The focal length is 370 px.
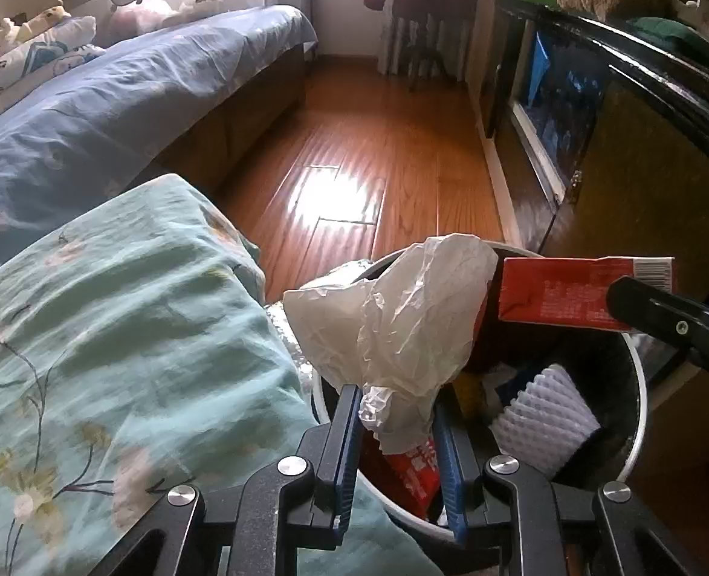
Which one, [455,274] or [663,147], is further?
[663,147]

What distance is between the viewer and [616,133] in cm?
35.8

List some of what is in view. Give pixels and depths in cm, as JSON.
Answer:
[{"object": "crumpled white plastic bag", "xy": [404, 328], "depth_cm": 10.5}, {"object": "round bin", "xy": [637, 419], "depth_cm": 15.8}, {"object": "teal floral quilt", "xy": [78, 358], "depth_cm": 17.3}, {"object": "carton", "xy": [561, 292], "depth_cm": 14.6}, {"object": "dark cabinet", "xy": [664, 159], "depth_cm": 26.6}, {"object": "blue-covered bed", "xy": [108, 116], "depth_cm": 51.6}]

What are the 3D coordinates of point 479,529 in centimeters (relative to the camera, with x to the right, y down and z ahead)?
(2.4, 4.9, 6.1)

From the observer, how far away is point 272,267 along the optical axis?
90.7cm

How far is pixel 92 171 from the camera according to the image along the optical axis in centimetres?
50.7

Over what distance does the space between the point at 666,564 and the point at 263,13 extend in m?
1.593

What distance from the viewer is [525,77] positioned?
32.75 inches

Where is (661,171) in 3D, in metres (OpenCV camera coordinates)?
(0.311, -0.126, 0.274)

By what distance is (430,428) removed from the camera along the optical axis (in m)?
0.106

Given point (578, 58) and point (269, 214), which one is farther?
point (269, 214)

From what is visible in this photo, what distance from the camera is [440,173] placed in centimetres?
120.0

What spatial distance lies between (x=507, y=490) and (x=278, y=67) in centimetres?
148.6

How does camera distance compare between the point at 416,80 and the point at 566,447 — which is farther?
the point at 416,80

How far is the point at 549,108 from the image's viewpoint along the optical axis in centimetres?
68.5

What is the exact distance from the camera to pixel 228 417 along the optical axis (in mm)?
152

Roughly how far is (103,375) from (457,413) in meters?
0.183

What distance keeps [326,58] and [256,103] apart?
4.419 feet
